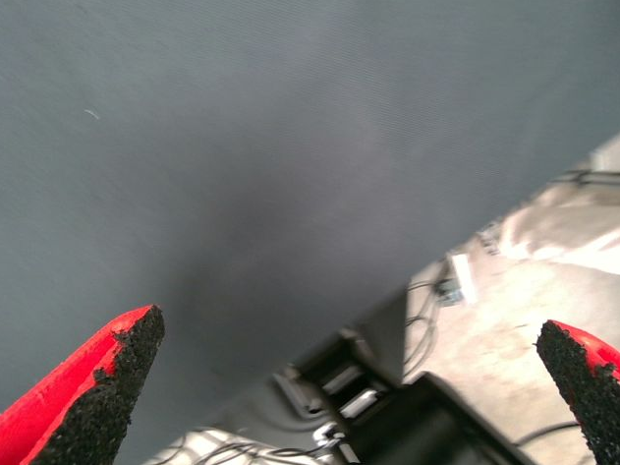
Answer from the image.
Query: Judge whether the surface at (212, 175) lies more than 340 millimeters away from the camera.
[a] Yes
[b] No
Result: b
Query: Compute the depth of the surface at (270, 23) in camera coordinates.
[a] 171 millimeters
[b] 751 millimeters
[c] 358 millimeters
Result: a
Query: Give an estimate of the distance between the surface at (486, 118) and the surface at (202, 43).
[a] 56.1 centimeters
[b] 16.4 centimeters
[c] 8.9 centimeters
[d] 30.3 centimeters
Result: b
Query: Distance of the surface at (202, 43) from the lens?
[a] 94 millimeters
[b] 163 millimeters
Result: b
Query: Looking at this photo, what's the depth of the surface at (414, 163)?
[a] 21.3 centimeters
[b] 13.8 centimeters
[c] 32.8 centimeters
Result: a
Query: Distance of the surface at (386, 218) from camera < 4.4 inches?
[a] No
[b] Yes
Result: a
